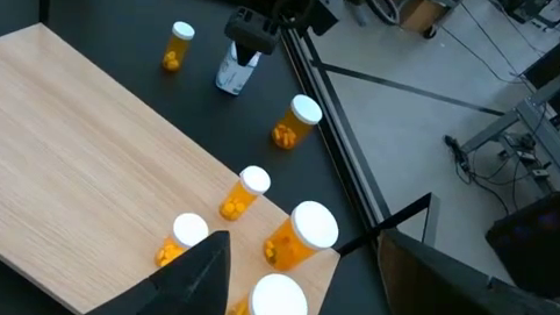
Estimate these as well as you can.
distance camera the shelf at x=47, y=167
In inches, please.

Around 11.9 inches.

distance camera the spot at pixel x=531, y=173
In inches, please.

Around 106.0 inches.

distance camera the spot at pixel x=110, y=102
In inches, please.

Around 14.7 inches.

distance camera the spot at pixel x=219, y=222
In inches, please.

Around 14.0 inches.

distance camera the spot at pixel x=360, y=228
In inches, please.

Around 20.3 inches.

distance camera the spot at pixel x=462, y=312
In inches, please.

Around 2.6 inches.

